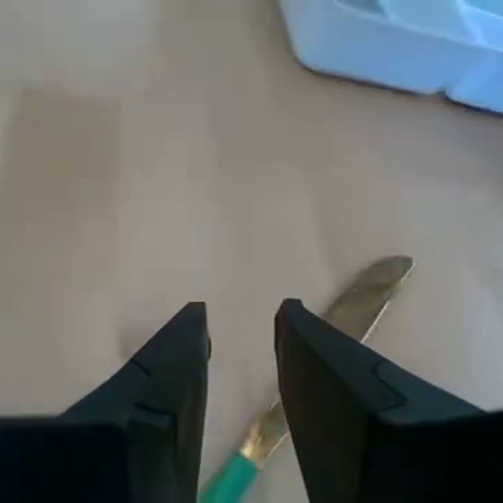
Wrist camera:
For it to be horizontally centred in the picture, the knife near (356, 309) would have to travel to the left.
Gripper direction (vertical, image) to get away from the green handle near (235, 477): up.
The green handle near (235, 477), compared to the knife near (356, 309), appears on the left side in the image.
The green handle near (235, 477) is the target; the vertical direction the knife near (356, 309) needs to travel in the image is down.
